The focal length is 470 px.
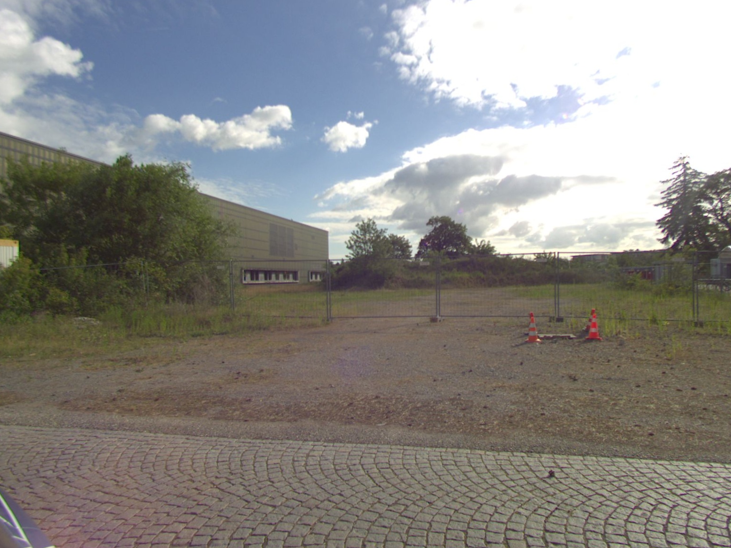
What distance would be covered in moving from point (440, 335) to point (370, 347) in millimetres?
2331

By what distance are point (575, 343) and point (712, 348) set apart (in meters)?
2.41

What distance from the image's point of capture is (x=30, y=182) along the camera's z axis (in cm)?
2028

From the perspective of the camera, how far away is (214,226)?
2249cm

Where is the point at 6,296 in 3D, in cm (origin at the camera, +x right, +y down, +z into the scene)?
(-1046, 65, 1413)

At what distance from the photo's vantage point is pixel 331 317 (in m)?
15.8

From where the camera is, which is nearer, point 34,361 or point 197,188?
point 34,361

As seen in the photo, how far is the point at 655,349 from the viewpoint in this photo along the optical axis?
850 centimetres

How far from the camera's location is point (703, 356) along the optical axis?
7706 millimetres

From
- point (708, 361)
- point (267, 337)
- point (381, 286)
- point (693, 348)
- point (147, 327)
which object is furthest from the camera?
point (381, 286)

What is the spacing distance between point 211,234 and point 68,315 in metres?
8.59

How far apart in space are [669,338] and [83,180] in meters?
22.6

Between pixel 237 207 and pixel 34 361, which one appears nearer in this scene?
pixel 34 361

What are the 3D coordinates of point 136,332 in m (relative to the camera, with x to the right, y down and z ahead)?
(-5.92, 1.47, 12.42)

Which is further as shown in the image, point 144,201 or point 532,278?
point 532,278

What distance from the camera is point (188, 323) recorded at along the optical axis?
13.9m

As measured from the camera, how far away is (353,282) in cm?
5399

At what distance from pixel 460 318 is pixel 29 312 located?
1324cm

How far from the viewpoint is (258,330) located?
13.4 m

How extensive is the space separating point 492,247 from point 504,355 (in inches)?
2878

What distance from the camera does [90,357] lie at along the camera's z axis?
9.34m

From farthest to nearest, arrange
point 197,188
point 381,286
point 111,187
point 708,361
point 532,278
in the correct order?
point 532,278 > point 381,286 > point 197,188 > point 111,187 > point 708,361

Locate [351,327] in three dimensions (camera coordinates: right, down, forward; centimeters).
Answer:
(-40, 150, 1352)
